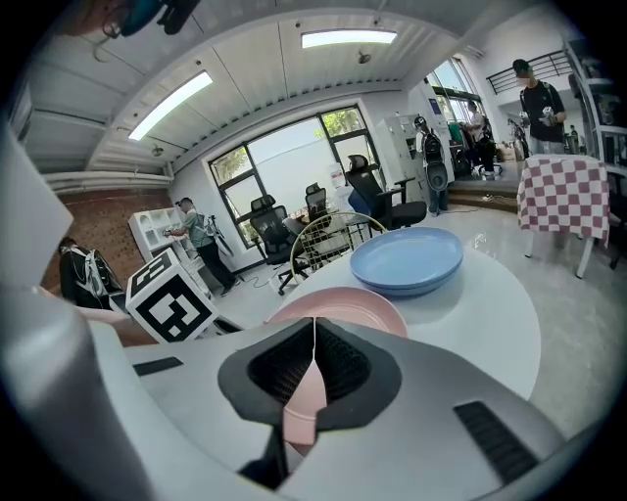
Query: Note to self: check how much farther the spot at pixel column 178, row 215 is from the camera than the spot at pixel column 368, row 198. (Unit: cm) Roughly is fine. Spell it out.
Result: one hundred six centimetres
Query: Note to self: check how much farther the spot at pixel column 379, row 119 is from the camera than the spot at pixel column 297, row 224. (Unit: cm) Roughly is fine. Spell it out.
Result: ninety-seven centimetres
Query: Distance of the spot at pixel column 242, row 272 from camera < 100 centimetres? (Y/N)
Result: N
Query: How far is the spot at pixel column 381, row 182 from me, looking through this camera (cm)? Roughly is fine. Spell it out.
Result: three hundred five centimetres
